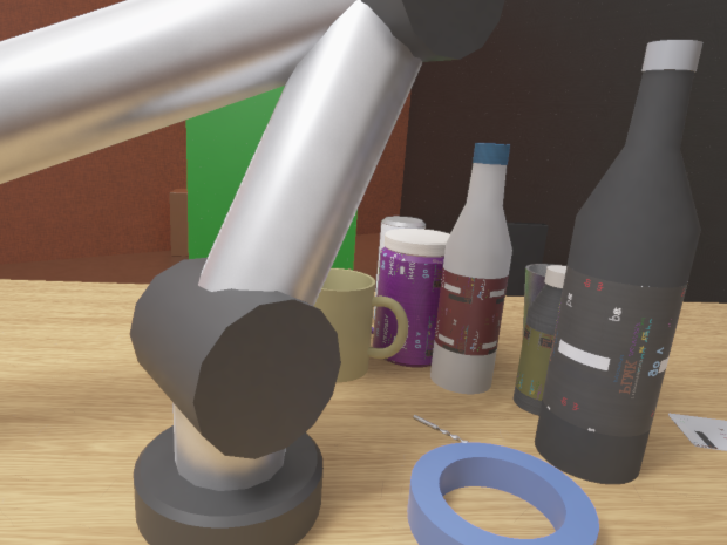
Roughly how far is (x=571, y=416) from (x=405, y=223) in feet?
0.985

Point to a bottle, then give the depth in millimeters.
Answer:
(624, 286), 362 millimeters

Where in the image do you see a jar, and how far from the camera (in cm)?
(412,290), 53.5 cm

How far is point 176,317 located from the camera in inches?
11.04

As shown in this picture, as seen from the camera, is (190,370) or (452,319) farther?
(452,319)

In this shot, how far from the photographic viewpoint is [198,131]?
1931 millimetres

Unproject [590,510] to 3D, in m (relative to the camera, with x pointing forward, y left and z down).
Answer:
(0.332, -0.136, 0.144)

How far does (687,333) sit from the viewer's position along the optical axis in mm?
736

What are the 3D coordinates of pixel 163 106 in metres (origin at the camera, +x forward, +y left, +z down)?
(0.288, 0.111, -0.092)

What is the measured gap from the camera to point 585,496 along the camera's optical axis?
34.5 centimetres

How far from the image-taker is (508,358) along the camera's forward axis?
607mm

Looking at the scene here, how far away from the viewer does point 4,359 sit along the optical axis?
0.500 m

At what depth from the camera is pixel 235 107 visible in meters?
1.925

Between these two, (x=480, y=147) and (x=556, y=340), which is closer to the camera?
(x=556, y=340)

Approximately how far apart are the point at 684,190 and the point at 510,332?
354 mm

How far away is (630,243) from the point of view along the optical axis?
0.356 metres

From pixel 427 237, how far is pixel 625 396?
0.240 metres

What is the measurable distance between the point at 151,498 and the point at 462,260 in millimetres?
318

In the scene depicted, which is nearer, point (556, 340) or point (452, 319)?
point (556, 340)
